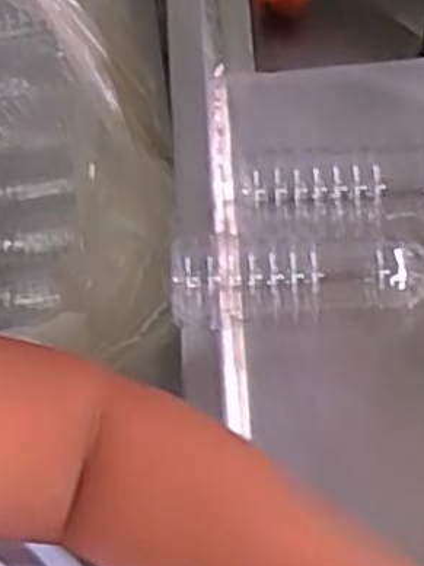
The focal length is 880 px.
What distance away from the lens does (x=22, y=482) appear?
0.370m

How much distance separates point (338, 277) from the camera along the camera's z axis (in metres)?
0.572

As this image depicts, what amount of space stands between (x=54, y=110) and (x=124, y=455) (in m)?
0.546

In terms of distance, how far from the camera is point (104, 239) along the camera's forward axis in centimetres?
70.9

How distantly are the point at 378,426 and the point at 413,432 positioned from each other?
0.82 inches

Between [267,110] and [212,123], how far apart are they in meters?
0.045

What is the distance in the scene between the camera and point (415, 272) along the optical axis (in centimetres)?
52.7

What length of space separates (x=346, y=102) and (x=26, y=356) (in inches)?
13.07

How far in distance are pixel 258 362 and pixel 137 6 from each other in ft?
1.196

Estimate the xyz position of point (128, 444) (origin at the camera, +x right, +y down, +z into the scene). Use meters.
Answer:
(-0.035, 0.068, 0.385)

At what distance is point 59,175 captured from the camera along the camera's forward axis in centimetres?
87.9

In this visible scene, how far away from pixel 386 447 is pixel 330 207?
0.152 metres

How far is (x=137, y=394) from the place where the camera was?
1.302 ft

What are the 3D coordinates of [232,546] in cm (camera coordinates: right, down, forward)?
(0.9, 10.7, 36.7)

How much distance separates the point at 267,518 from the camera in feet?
1.215

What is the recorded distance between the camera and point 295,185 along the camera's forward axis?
0.556 metres

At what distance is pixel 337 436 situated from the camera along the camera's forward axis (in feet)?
1.742

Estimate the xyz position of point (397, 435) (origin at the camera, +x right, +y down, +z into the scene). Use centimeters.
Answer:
(11.0, 9.0, 52.5)
